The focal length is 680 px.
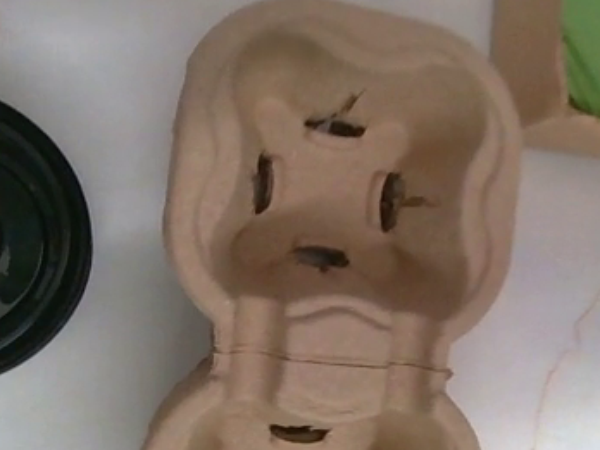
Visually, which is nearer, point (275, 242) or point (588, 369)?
point (275, 242)

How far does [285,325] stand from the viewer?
0.199m

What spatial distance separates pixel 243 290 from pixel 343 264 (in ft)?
0.163

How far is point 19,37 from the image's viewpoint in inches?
9.93

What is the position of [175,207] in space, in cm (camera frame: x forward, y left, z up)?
(19.9, 3.5, 0.5)

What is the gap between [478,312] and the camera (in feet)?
0.693

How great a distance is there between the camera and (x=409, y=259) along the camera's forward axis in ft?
0.755

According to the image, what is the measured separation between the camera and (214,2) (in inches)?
10.52

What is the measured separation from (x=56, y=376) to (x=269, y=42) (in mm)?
140

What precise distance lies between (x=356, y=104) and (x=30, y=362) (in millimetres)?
146

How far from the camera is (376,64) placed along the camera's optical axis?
0.213 meters

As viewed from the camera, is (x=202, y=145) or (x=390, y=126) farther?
(x=390, y=126)

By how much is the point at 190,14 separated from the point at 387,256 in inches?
4.60

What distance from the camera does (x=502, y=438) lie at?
0.931 ft

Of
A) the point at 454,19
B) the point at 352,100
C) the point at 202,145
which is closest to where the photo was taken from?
the point at 202,145

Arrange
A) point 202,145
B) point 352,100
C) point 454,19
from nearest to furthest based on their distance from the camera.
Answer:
point 202,145
point 352,100
point 454,19

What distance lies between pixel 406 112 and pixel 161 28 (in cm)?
9.8

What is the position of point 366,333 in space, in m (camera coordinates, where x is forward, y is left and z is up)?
(0.203, -0.020, -0.033)

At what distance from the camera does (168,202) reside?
202 mm

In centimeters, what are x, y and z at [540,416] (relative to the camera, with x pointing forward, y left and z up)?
(28.8, -10.7, -8.5)

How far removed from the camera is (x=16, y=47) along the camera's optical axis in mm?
252

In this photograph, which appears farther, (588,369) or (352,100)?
(588,369)

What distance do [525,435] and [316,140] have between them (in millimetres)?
160
